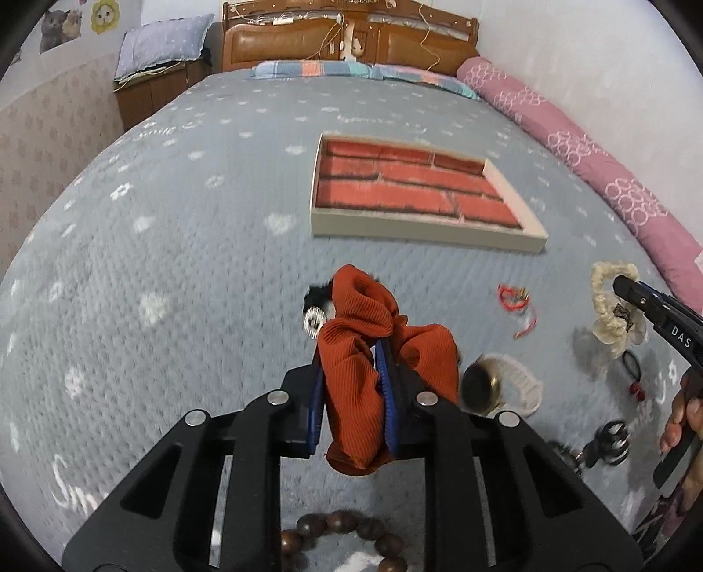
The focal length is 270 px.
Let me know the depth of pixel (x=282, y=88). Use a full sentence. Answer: The distance between the lens and pixel (x=282, y=88) is 33.4 in.
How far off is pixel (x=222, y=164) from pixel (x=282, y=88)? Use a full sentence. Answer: The straight-line distance between pixel (x=282, y=88) and pixel (x=222, y=164) is 27.9 in.
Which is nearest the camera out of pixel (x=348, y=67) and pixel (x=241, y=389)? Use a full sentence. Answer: Comparing how far pixel (x=348, y=67) and pixel (x=241, y=389) are from the camera, the nearer is pixel (x=241, y=389).
